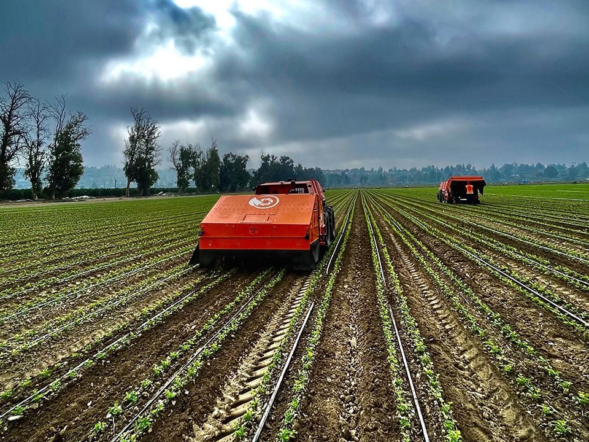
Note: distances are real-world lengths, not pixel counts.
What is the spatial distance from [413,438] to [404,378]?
36.1 inches

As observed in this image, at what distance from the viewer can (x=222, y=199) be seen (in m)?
9.15

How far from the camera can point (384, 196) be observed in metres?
57.6

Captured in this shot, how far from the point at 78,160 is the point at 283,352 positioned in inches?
2212

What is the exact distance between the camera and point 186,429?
120 inches

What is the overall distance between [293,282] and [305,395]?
409 centimetres

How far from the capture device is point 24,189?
46673 millimetres

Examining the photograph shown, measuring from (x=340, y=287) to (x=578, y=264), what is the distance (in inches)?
239

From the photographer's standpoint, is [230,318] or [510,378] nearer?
[510,378]

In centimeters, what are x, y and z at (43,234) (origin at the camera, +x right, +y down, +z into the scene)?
(-1057, 56, 1474)

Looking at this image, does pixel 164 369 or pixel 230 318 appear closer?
pixel 164 369

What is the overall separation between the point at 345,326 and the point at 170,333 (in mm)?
2547

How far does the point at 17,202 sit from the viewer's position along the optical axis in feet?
137

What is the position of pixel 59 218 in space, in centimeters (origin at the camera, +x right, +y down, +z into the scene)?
(-1461, -13, 2183)

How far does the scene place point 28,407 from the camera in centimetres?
331

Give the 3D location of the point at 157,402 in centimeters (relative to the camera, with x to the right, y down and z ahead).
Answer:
(-131, 174, 338)

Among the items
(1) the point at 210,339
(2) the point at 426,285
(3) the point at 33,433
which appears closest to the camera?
(3) the point at 33,433

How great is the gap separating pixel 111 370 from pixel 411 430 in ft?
10.5

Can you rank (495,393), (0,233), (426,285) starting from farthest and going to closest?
(0,233)
(426,285)
(495,393)

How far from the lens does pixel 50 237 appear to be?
13.7 meters

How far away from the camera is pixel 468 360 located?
4.26m

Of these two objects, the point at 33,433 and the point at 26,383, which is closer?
the point at 33,433

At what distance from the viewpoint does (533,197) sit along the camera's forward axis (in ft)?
124
